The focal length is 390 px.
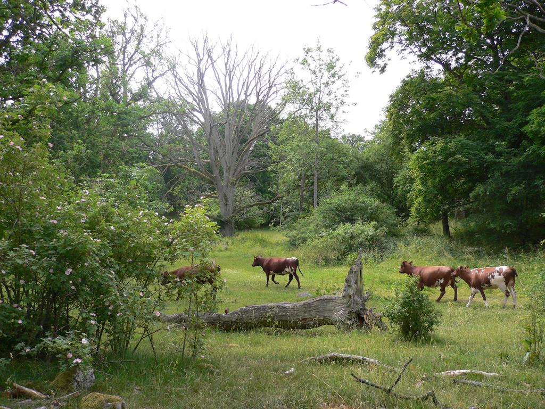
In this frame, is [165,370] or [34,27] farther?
[34,27]

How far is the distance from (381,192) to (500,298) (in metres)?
22.2

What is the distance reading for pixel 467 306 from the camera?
460 inches

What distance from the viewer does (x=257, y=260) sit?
17.8m

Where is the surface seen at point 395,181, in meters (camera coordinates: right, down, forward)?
(8.95, -1.65, 28.20)

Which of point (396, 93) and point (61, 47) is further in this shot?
point (396, 93)

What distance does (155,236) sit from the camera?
5789 mm

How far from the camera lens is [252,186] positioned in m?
43.1

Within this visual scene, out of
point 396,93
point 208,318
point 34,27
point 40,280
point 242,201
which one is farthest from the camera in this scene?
point 242,201

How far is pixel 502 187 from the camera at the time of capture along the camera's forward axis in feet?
61.1

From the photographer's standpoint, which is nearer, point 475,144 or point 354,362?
point 354,362

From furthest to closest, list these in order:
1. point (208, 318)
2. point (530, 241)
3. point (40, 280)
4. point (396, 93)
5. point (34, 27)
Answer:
point (396, 93)
point (530, 241)
point (34, 27)
point (208, 318)
point (40, 280)

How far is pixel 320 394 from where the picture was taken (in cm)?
427

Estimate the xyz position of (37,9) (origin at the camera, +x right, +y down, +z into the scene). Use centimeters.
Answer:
(-699, -579, 1150)

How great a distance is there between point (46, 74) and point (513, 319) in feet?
48.6

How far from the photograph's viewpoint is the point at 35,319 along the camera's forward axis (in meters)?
4.95

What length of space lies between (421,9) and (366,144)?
25.7 metres

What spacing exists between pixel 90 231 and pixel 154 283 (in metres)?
1.48

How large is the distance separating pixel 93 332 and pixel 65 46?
1137 centimetres

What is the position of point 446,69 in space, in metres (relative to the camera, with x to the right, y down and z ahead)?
(10.07, -7.82, 22.41)

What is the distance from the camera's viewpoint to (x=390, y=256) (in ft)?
69.1

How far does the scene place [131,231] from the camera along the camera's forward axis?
565 centimetres

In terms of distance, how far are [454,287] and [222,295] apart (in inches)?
311
